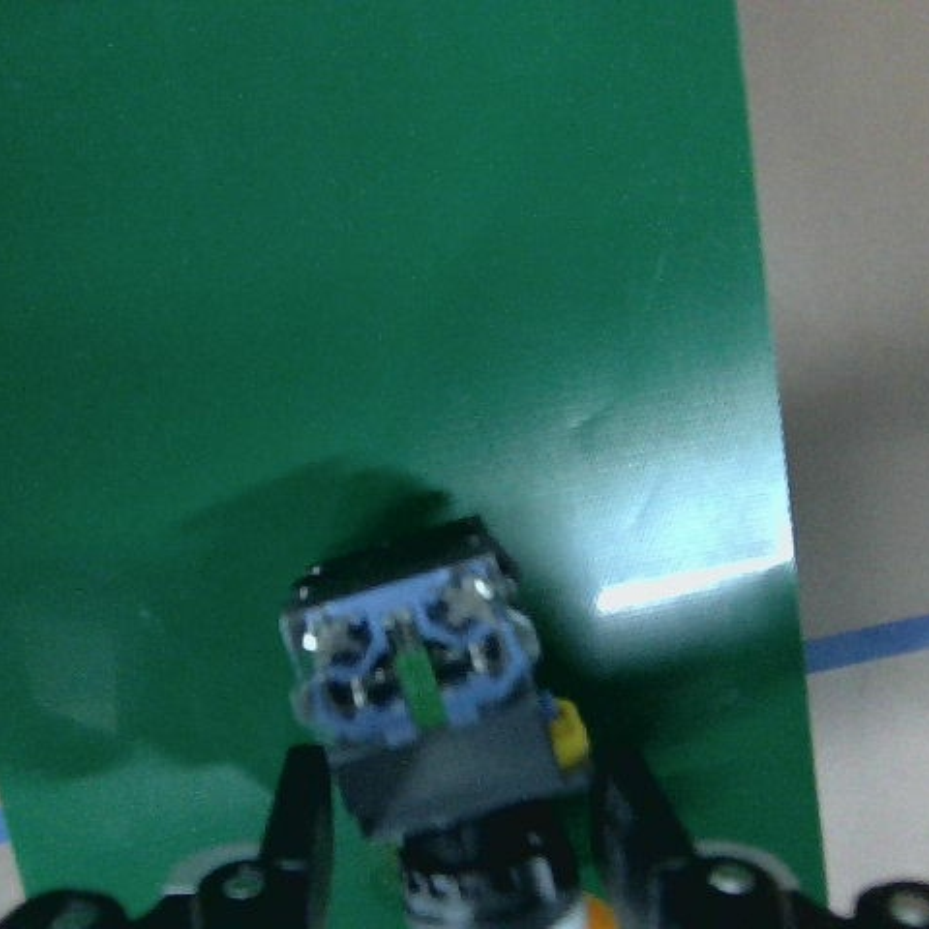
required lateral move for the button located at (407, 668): Left.
